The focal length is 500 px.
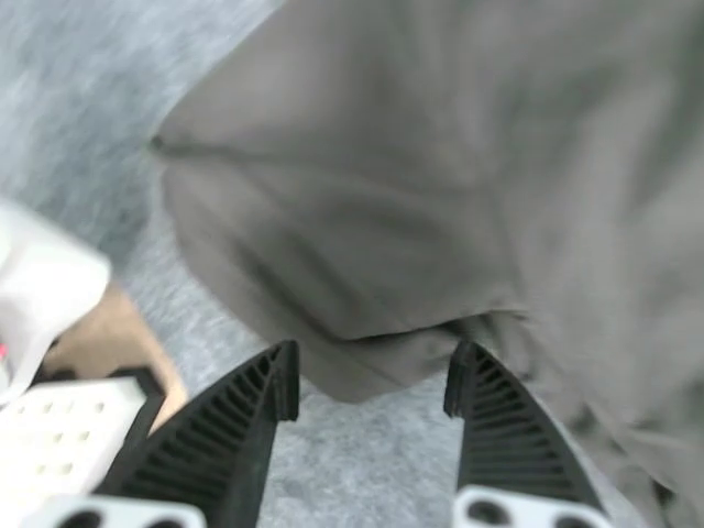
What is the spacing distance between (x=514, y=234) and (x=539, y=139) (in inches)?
1.25

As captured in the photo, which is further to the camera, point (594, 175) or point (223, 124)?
point (223, 124)

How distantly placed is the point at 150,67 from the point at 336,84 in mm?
81

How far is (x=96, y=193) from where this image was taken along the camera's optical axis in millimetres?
193

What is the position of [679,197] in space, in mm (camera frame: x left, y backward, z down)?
(-98, -146, -18)

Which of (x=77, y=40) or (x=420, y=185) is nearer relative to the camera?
(x=420, y=185)

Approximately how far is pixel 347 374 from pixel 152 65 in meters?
0.145

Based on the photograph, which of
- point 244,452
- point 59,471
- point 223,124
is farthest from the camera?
point 223,124

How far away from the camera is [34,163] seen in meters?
0.197

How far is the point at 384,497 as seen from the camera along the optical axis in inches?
6.52

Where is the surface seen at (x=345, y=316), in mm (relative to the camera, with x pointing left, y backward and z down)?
(-1, -161, 19)

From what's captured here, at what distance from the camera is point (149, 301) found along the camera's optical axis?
0.608 feet

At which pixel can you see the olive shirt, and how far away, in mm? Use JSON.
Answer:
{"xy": [440, 166], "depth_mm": 166}

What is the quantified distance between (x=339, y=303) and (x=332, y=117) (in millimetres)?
64

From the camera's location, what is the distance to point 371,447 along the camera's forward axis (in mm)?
169

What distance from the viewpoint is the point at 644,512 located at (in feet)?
0.502

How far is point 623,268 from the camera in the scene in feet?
0.487

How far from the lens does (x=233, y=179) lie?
183 mm
